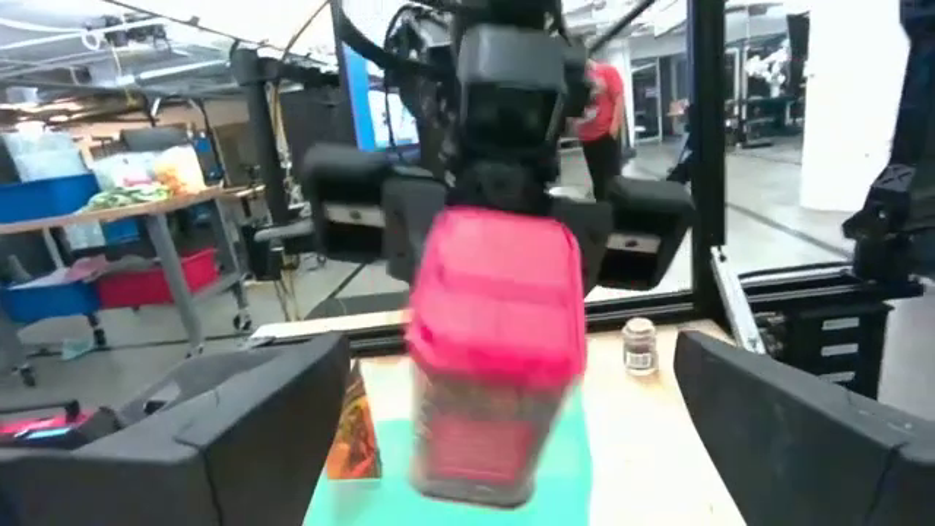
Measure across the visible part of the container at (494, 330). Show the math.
Actual size ~ 4.7 cm
Opposite edges: (408, 347), (582, 370)
Apparent size = sqrt((582 - 408)**2 + (370 - 347)**2) = 176 px
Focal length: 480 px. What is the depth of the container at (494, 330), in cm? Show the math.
Depth = focal length * actual size / apparent size = 480 * 4.7 / 176 = 12.8 cm
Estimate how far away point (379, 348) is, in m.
0.720
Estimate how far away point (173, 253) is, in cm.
272.5
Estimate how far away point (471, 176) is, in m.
0.228
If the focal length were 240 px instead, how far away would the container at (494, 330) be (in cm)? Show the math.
Depth = focal length * actual size / apparent size = 240 * 4.7 / 176 = 6.4 cm
